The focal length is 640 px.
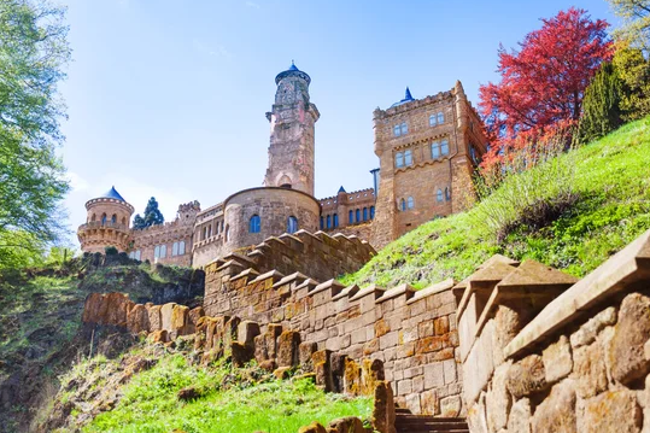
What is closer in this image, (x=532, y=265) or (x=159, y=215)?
(x=532, y=265)

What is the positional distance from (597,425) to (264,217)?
36895 millimetres

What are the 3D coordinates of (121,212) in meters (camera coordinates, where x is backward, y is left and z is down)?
(-62.57, 19.93, -0.36)

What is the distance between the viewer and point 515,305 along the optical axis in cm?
422

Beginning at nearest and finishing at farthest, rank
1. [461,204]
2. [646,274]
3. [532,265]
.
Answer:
1. [646,274]
2. [532,265]
3. [461,204]

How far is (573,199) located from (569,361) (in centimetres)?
951

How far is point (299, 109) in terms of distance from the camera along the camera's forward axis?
63340mm

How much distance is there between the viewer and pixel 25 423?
1217 cm

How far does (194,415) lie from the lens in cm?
848

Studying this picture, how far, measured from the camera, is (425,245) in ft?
53.1

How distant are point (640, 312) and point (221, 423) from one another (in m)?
5.54

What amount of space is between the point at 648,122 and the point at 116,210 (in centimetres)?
5234

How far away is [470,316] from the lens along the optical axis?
241 inches

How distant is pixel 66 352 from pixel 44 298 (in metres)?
5.39

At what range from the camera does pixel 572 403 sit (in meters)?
3.23

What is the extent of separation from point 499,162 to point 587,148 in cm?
712

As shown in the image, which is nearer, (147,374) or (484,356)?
(484,356)

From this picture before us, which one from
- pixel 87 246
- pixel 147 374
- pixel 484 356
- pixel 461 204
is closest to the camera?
pixel 484 356

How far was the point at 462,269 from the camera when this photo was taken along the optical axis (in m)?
11.6

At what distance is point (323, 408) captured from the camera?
25.4 ft

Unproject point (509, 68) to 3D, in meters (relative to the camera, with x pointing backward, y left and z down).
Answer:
(-34.41, -10.04, -8.07)

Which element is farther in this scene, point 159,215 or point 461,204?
point 159,215

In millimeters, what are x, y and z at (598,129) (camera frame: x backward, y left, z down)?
(-23762, -10287, -3264)
